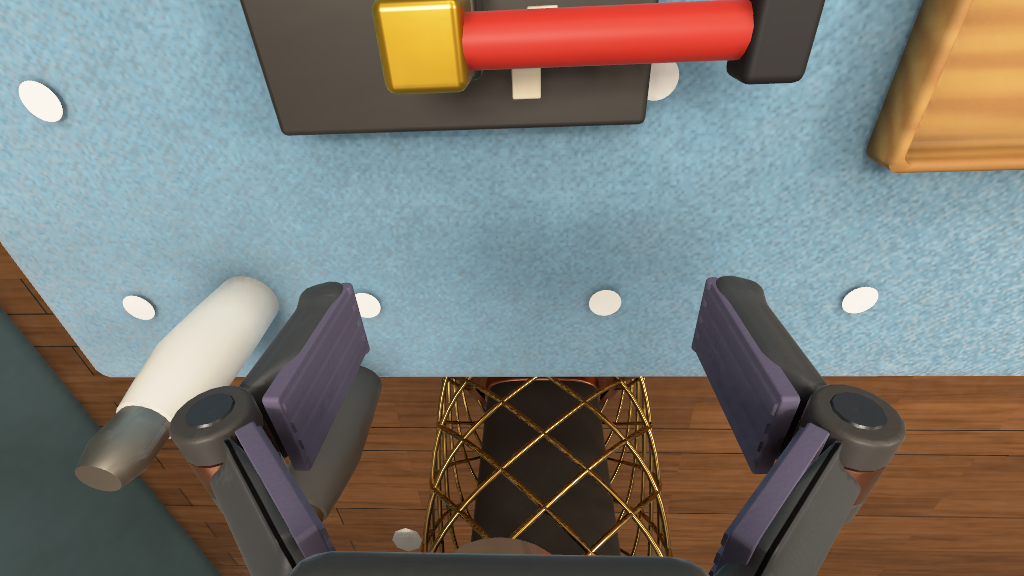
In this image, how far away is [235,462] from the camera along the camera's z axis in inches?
3.28

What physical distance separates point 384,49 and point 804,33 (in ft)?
0.536

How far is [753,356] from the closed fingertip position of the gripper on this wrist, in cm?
6.0

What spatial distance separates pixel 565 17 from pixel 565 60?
1.5 centimetres

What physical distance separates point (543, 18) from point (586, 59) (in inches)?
0.91

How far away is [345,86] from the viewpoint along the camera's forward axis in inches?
10.61

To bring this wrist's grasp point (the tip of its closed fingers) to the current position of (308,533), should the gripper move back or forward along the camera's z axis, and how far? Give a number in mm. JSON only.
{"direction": "back", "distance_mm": 64}

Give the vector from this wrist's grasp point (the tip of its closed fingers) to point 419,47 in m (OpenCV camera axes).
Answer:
(-0.041, -0.103, 0.052)

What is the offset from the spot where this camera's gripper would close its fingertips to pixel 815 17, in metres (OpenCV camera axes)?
(0.110, -0.109, 0.041)

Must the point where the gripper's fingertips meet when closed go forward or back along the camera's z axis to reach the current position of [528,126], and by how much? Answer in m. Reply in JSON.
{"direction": "forward", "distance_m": 0.143}

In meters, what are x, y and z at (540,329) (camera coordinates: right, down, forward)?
(0.025, 0.036, 0.408)

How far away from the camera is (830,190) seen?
12.86 inches

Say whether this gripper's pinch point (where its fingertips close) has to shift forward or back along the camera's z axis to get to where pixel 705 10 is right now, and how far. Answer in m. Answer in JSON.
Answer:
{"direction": "forward", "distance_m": 0.046}

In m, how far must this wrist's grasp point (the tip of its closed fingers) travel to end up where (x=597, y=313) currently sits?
0.264

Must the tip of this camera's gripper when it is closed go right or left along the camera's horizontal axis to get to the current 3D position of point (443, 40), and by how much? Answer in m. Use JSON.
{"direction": "left", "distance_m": 0.031}

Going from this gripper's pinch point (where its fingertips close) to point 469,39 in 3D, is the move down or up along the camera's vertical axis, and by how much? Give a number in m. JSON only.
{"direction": "up", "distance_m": 0.106}

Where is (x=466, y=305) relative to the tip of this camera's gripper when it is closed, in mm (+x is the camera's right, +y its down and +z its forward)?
(-43, 7, 260)

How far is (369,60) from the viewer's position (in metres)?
0.261

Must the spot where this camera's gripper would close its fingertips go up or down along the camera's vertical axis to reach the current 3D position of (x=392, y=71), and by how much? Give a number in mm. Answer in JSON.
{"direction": "up", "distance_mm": 96}

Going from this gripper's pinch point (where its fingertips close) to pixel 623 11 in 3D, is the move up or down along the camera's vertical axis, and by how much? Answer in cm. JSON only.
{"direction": "up", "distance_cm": 11.6}
